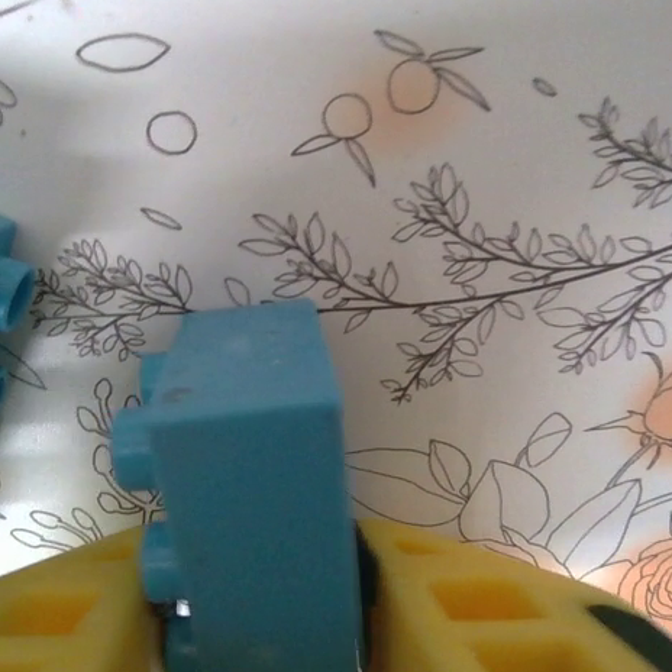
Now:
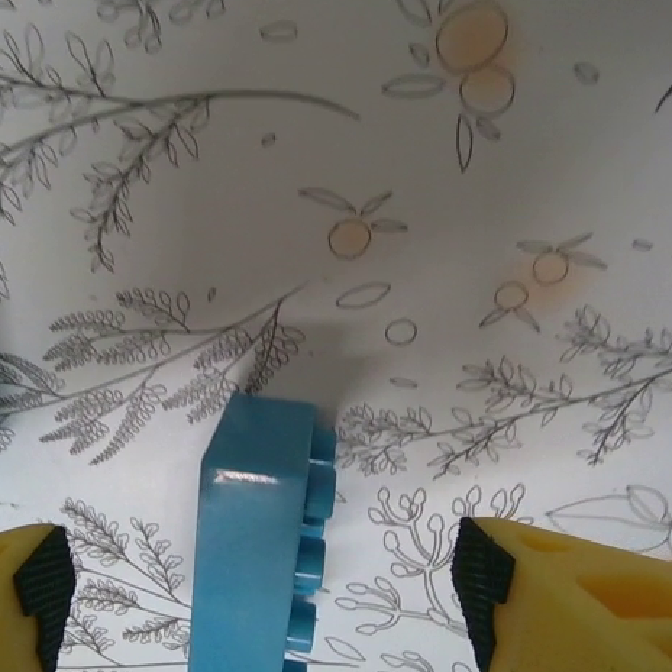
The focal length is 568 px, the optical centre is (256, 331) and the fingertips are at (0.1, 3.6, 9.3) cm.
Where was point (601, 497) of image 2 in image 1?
[396, 449]
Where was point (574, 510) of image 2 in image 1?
[359, 460]
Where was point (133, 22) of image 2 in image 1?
out of view
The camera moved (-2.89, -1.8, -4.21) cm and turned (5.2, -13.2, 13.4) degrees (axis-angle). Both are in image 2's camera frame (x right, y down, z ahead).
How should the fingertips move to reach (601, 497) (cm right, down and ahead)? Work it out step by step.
Match in image 1: (396, 449)
Lens distortion: small
Corrected for the turn = (396, 449) rotated by (-5.2, 13.2, -13.4) degrees = (584, 461)
Parallax in y = 461 - 497 = -36 px
Pixels from centre = 461 - 331 = 130 px
Depth = (focal length · move down - pixels from centre · move ahead) / parallax = (568 · (-1.8) - 130 · (-4.21)) / (-36) = (-1022.4 - (-547.3)) / (-36) = -475.1 / (-36) = 13.2 cm
Right of the camera ≈ 8.2 cm
Down from the camera ≈ 3.9 cm
Offset = (right, down, depth) - fingertips = (8.2, 3.9, 13.2) - (0.1, 3.6, 9.3) = (8.1, 0.3, 3.9) cm
Would the fingertips close on that exact spot? no
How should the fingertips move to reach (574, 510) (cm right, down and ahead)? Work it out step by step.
Match in image 1: (359, 460)
Lens distortion: small, but the shift is too small to rely on once the turn is undone
Depth by eye ≈ 12.3 cm
Right of the camera = (x - centre x) · depth / focal length = (574 - 256) · 12.3 / 568 = 6.9 cm
Down from the camera = (y - centre y) · depth / focal length = (510 - 331) · 12.3 / 568 = 3.9 cm
Offset = (right, down, depth) - fingertips = (6.9, 3.9, 12.3) - (0.1, 3.6, 9.3) = (6.8, 0.3, 3.0) cm
Would the fingertips close on that exact spot? no
